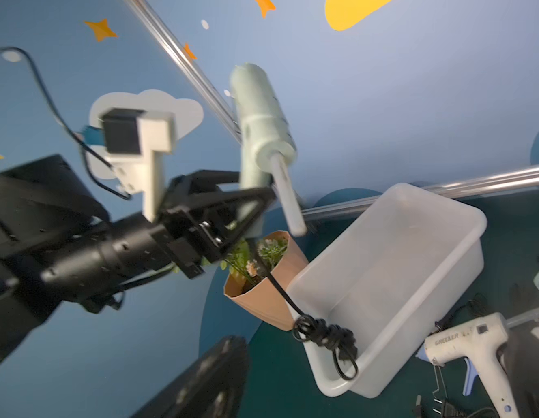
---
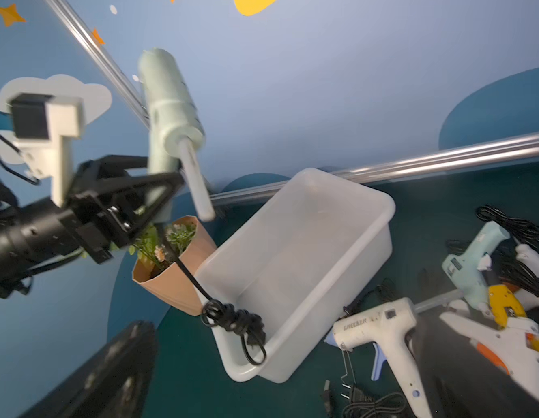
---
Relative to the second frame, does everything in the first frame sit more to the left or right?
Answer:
right
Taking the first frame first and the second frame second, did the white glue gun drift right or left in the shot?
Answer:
left
